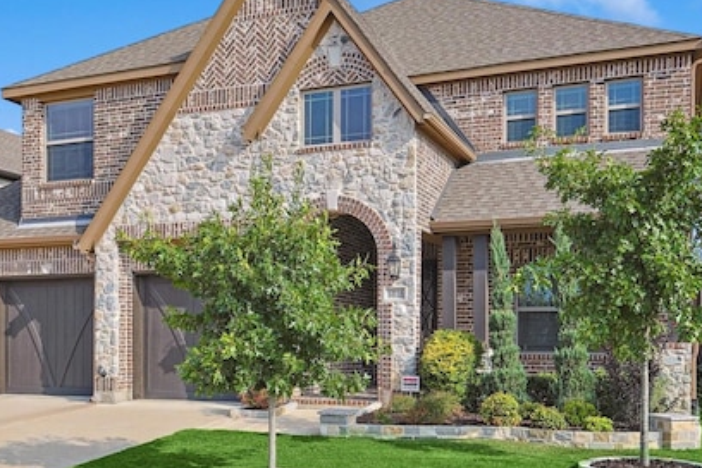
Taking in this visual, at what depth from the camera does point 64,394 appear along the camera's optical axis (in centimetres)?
1712

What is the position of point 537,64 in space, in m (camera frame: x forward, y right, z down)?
(17.08, 3.60, -3.28)

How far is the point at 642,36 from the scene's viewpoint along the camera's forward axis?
17.0 m

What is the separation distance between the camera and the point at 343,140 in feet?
51.1

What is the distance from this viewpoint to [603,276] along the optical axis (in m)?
9.85

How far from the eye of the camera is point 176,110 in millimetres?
16471

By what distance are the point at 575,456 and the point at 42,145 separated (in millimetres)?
12856

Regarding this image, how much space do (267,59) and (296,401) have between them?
6377 millimetres

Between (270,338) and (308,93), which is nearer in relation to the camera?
(270,338)

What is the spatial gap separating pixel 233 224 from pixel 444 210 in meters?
7.37

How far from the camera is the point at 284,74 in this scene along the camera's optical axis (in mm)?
15539

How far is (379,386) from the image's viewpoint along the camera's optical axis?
48.2 feet

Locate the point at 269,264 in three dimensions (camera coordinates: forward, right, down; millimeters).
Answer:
(8607, -823, 303)

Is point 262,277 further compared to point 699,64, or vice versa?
point 699,64

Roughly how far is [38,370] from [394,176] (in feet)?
27.9

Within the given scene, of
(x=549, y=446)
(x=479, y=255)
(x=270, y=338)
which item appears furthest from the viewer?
(x=479, y=255)

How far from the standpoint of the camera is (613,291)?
9.75m

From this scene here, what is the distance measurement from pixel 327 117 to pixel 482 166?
3.49m

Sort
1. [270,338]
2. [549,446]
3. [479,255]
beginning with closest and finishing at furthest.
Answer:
[270,338] < [549,446] < [479,255]

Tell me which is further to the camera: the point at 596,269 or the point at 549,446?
the point at 549,446

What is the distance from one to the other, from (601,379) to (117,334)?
8.85 meters

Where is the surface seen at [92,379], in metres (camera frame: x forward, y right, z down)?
(17.02, -5.23, 2.94)

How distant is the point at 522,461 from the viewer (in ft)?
34.4
